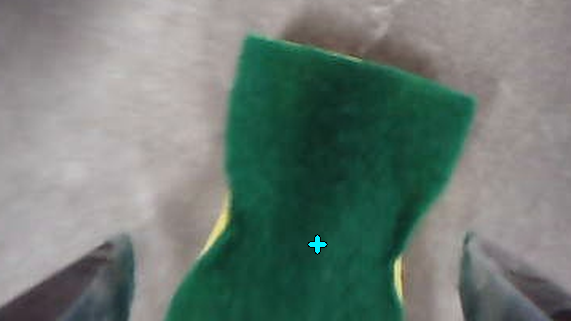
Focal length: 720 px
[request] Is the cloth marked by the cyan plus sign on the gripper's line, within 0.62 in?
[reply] Nope.
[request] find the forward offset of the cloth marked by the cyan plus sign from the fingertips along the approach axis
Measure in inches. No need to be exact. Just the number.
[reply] 2
